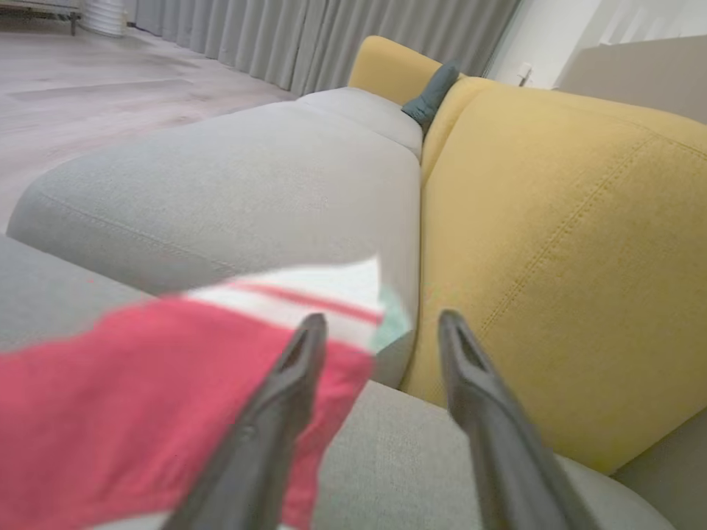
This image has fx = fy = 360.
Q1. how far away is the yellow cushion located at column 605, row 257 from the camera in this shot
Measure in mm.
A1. 314 millimeters.

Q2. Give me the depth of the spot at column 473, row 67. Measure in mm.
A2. 3073 millimeters.

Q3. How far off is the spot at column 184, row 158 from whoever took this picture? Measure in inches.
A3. 23.9 inches.

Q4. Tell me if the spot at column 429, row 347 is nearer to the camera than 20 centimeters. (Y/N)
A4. N.

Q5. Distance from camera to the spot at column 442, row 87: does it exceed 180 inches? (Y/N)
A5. N.

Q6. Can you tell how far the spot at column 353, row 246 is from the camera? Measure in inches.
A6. 22.2 inches.

